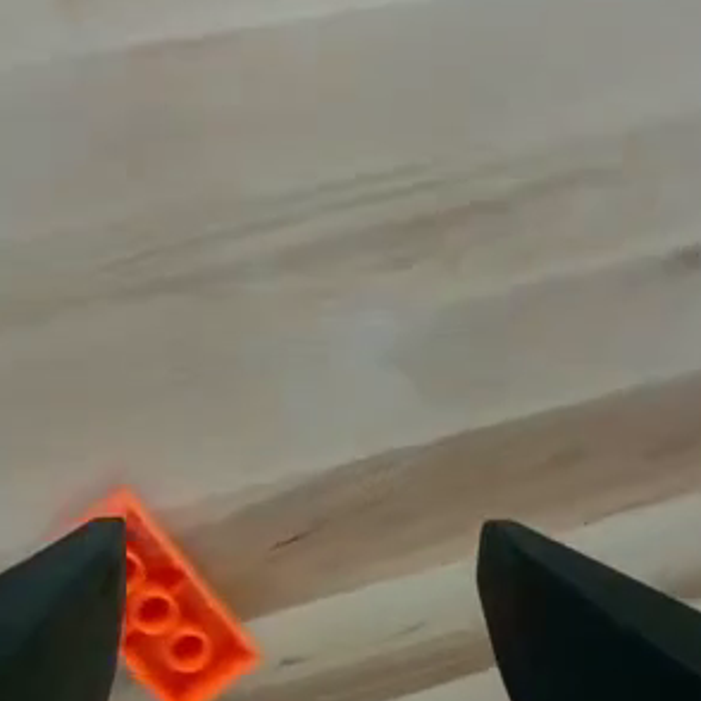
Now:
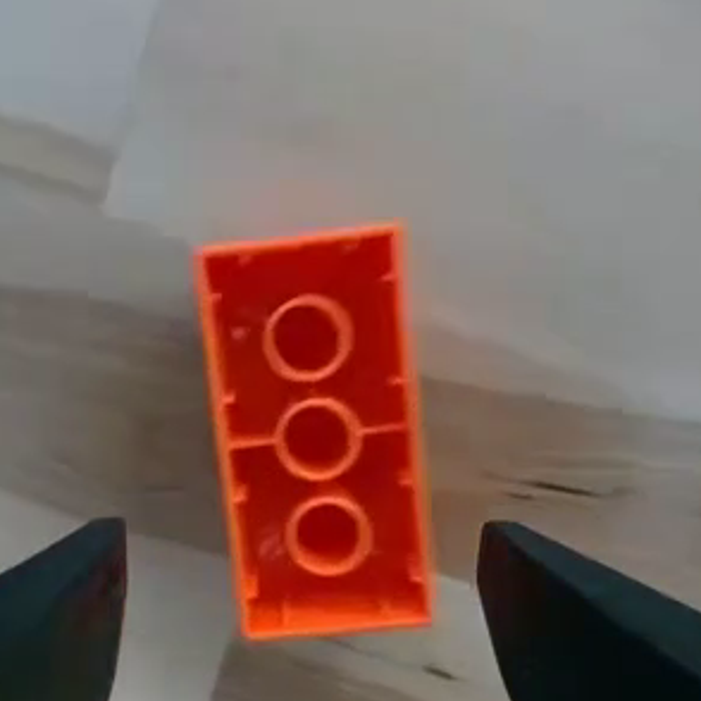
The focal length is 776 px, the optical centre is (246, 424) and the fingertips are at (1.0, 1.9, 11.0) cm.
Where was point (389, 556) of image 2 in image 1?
[222, 641]
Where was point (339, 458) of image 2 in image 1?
[169, 614]
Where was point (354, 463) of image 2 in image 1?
[178, 611]
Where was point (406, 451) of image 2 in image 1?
[197, 592]
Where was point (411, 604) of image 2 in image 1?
[246, 657]
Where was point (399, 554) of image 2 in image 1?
[227, 637]
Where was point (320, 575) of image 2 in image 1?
[195, 671]
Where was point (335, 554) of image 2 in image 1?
[195, 657]
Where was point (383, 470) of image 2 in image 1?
[193, 606]
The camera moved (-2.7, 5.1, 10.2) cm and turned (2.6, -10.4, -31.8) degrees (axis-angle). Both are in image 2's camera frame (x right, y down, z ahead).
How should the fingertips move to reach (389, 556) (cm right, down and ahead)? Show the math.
In image 1: (222, 641)
Lens distortion: small
With the camera's turn undone = (222, 641) rotated by (-2.6, 10.4, 31.8) degrees = (235, 669)
Disparity in x = 235 − 389 = -154 px
Pixels from centre = 235 − 246 = -11 px
Depth = (focal length × move right − pixels from centre × move ahead) / disparity = (776 × (-2.7) − (-11) × 10.2) / (-154) = (-2095.2 − (-112.2)) / (-154) = -1983 / (-154) = 12.9 cm
Right of the camera = (x − centre x) × depth / focal length = (389 − 246) × 12.9 / 776 = 2.4 cm
Down from the camera = (y − centre y) × depth / focal length = (556 − 424) × 12.9 / 776 = 2.2 cm
From the fingertips = (right, down, depth) − fingertips = (2.4, 2.2, 12.9) − (1.0, 1.9, 11.0) = (1.4, 0.3, 1.9) cm
Would closing now pinch that exact spot? no
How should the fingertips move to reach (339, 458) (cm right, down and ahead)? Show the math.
In image 1: (169, 614)
Lens distortion: small
With the camera's turn undone = (169, 614) rotated by (-2.6, 10.4, 31.8) degrees = (205, 616)
Disparity in y = 616 − 458 = 158 px
Pixels from centre = 616 − 424 = 192 px
Depth = (focal length × move down − pixels from centre × move ahead) / disparity = (776 × 5.1 − 192 × 10.2) / 158 = (3957.6 − 1958.4) / 158 = 1999.2 / 158 = 12.7 cm
Right of the camera = (x − centre x) × depth / focal length = (339 − 246) × 12.7 / 776 = 1.5 cm
Down from the camera = (y − centre y) × depth / focal length = (458 − 424) × 12.7 / 776 = 0.6 cm
From the fingertips = (right, down, depth) − fingertips = (1.5, 0.6, 12.7) − (1.0, 1.9, 11.0) = (0.5, -1.3, 1.7) cm
Would closing now pinch that exact spot? no
